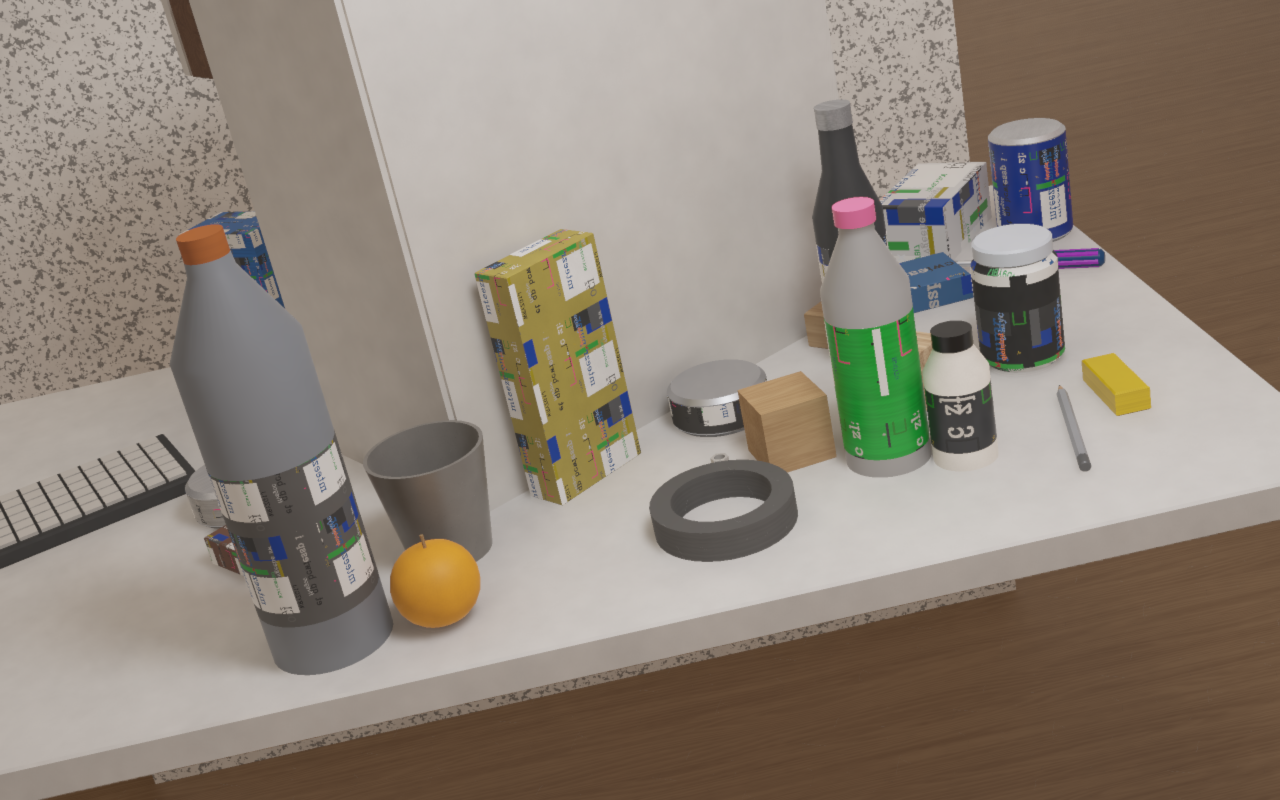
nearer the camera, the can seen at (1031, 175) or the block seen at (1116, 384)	the block
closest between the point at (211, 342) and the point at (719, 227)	the point at (211, 342)
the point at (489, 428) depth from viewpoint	1.2 metres
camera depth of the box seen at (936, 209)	1.5 metres
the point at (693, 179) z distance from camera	1.3 metres
